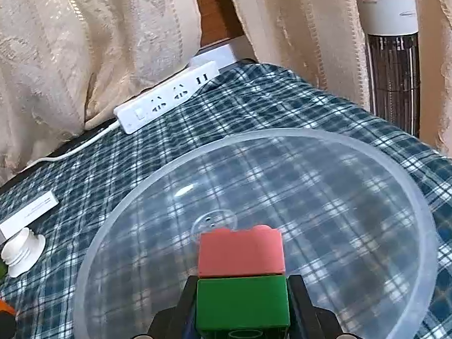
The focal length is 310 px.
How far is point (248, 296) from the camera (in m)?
0.102
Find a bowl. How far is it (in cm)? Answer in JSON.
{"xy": [420, 253], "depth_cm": 12.8}
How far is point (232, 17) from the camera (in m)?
0.514
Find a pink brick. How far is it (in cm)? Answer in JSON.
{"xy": [241, 253], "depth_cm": 11.2}
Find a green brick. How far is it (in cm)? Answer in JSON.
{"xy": [243, 305], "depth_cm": 10.0}
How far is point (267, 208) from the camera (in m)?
0.232
